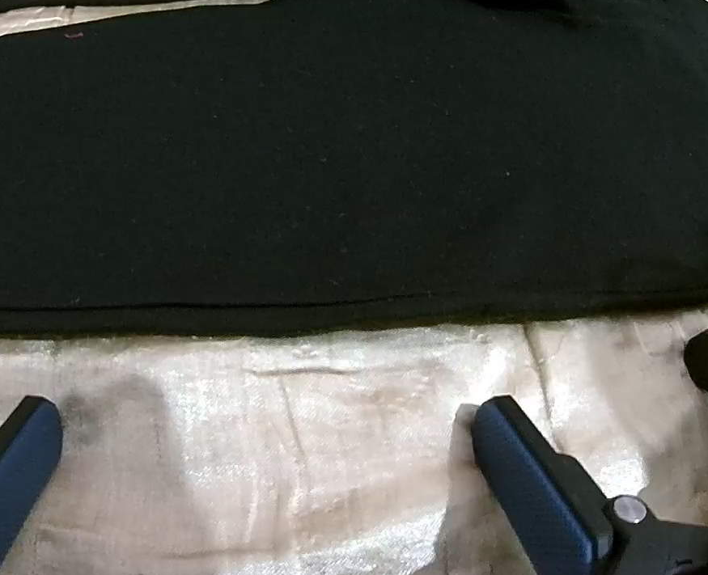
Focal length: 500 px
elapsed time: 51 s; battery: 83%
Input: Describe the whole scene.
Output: A piece of black fabric, possibly a garment, lies across a shiny, wrinkled cream-coloured cloth. Two gripper fingers with blue pads and black edges reach in from the bottom of the view, and part of a black object shows at the right edge.
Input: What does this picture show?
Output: It shows a gripper's blue and black fingers near a black piece of fabric lying on a shiny cream cloth.
Input: How far apart, point to point, are the point at (229, 209) and the cream satin sheet at (239, 477) in inches?
Output: 2.8
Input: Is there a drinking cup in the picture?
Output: No, there is no drinking cup in view.
Input: Quick one: depth of the point at (229, 209) in inches?
Output: 5.1
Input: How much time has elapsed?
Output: 51 seconds
